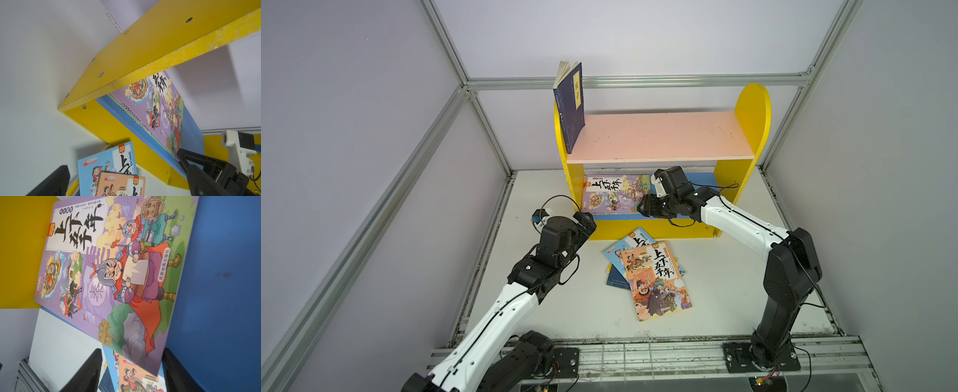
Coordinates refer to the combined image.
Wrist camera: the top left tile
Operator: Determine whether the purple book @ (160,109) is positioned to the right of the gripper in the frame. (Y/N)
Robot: Y
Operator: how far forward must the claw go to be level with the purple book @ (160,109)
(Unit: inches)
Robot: 6.9 inches
